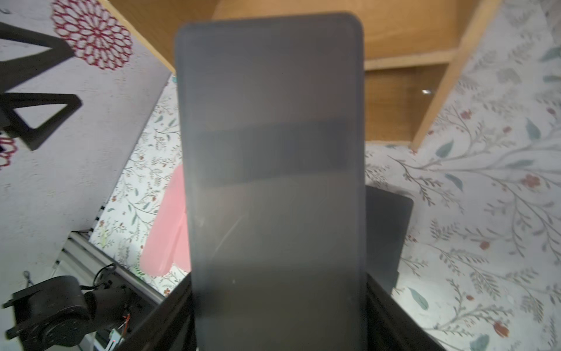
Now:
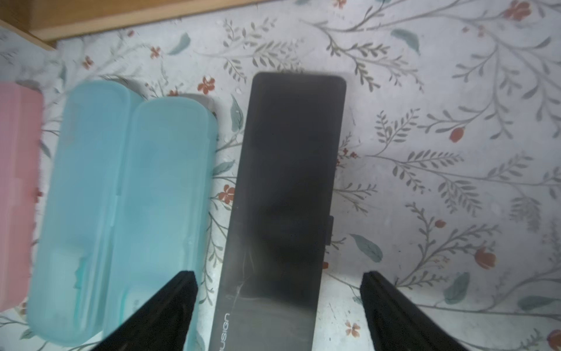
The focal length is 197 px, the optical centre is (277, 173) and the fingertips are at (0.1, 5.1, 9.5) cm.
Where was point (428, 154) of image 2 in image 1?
[464, 252]
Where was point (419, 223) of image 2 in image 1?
[455, 293]
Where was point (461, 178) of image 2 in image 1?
[486, 273]
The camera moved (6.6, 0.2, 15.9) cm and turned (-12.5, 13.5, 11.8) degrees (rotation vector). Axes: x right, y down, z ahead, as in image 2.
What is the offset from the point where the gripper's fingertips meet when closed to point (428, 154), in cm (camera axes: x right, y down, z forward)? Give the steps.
Match in image 1: (464, 252)
Lens distortion: small
Corrected for the turn = (464, 252) rotated by (12.5, -13.5, -11.8) degrees = (392, 170)
Disparity in x = 392 − 428 = -36 px
Pixels from centre = 392 − 277 = 115 px
Depth = (focal length × move right − pixels from centre × move ahead) / disparity = (197 × 6.6 − 115 × 15.9) / (-36) = (1300.2 − 1828.5) / (-36) = -528.3 / (-36) = 14.7 cm
Right of the camera = (x − centre x) × depth / focal length = (428 − 277) × 14.7 / 197 = 11.3 cm
Down from the camera = (y − centre y) × depth / focal length = (154 − 173) × 14.7 / 197 = -1.4 cm
Offset = (right, down, depth) − fingertips = (11.3, -1.4, 14.7) − (0.1, 5.1, 9.5) = (11.2, -6.5, 5.2) cm
Is that point where the fingertips would close? no
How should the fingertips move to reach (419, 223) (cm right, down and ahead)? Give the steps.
Match in image 1: (455, 293)
Lens distortion: small
Corrected for the turn = (455, 293) rotated by (12.5, -13.5, -11.8) degrees = (387, 202)
Disparity in x = 387 − 419 = -32 px
Pixels from centre = 387 − 277 = 110 px
Depth = (focal length × move right − pixels from centre × move ahead) / disparity = (197 × 6.6 − 110 × 15.9) / (-32) = (1300.2 − 1749) / (-32) = -448.8 / (-32) = 14.0 cm
Right of the camera ≈ 10.1 cm
Down from the camera ≈ 3.4 cm
Offset = (right, down, depth) − fingertips = (10.1, 3.4, 14.0) − (0.1, 5.1, 9.5) = (10.0, -1.7, 4.5) cm
Is that point where the fingertips would close? no
